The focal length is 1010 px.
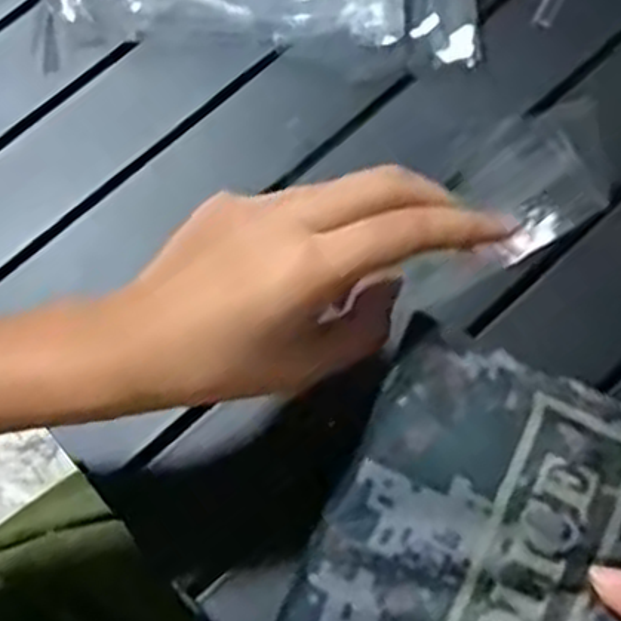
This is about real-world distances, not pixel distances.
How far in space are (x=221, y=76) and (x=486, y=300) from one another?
179 mm

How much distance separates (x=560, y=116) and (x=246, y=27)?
0.17 meters

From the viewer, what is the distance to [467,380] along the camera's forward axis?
356 millimetres

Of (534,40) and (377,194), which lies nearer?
(377,194)

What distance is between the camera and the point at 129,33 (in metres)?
0.52

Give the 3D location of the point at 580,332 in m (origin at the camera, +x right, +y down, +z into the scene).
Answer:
(0.124, 0.010, 0.467)

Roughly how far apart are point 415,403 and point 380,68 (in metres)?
0.22

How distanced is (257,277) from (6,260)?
0.20 meters

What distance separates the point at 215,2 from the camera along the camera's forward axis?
0.52 meters

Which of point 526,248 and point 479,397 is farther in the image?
point 526,248

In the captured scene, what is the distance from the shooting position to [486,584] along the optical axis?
35.0 cm

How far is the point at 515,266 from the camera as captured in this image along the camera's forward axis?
0.48m

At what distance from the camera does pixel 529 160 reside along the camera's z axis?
0.49 metres

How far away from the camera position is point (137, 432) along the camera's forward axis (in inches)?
17.98

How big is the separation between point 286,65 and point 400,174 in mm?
187

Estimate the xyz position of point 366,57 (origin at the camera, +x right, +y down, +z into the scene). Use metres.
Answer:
(0.029, -0.131, 0.513)

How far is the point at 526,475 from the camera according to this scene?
0.34 m

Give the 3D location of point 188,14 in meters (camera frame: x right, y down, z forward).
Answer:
(-0.064, -0.157, 0.524)

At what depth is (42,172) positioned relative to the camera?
1.668 ft

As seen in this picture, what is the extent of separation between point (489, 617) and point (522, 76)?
27.8cm
